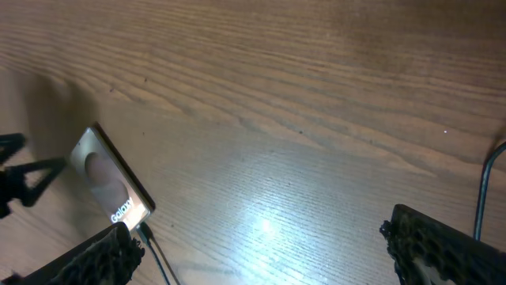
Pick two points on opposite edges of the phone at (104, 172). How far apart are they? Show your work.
Real size ≈ 16.2 cm
Edge pixels: (80, 138), (140, 222)
Size in pixels = √((140 - 80)² + (222 - 138)²) = 103 px
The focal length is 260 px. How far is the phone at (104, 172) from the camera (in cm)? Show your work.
Depth = focal length · real size / size in pixels = 260 · 16.2 / 103 = 40.9 cm
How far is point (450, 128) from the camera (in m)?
0.237
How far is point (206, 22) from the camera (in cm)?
31.3
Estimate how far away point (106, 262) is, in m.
0.081
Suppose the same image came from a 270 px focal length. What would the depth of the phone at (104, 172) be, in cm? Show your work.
Depth = focal length · real size / size in pixels = 270 · 16.2 / 103 = 42.5 cm
